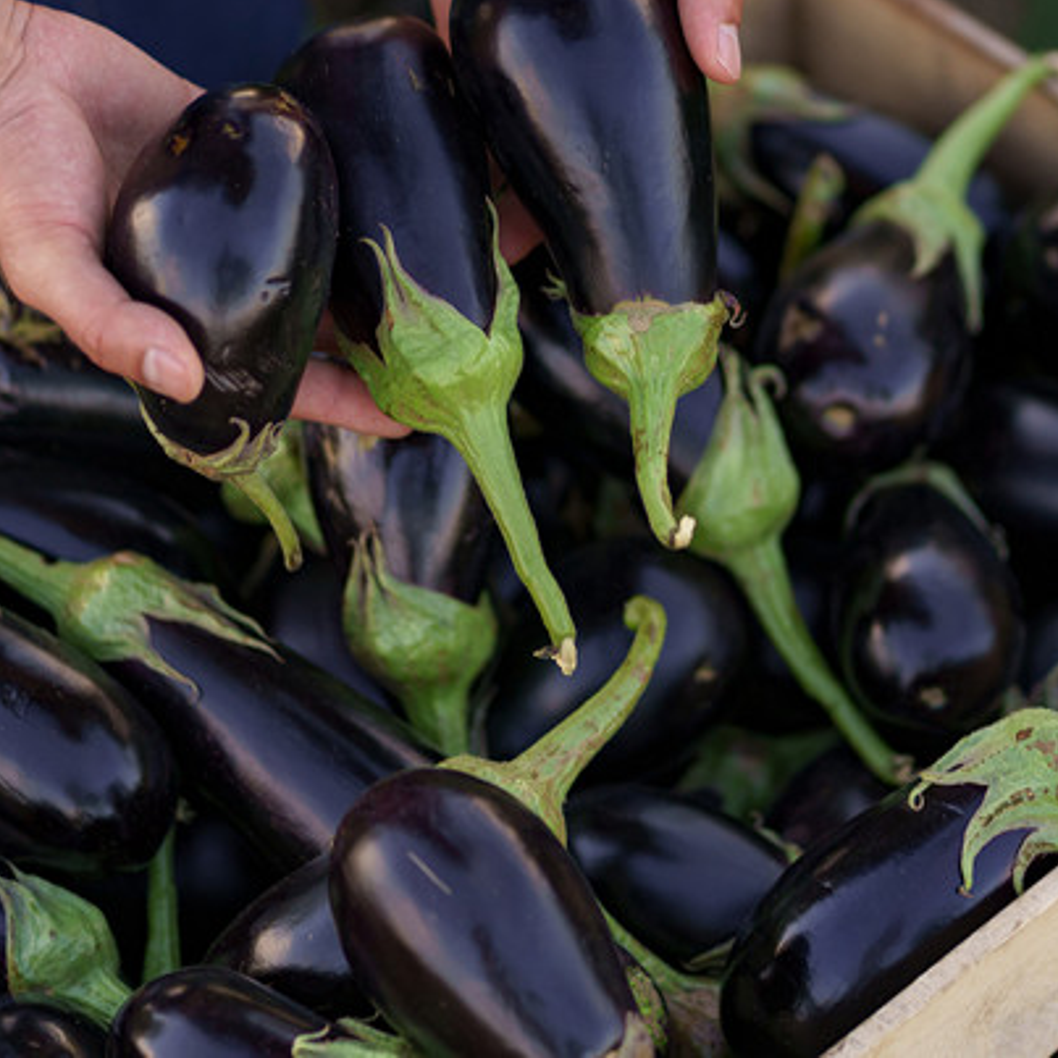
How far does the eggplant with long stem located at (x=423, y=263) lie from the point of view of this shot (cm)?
105.5 cm
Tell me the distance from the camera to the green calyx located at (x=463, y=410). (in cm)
105.7 cm
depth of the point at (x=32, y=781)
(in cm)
106.3 cm
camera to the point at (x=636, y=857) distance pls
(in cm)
110.6 cm
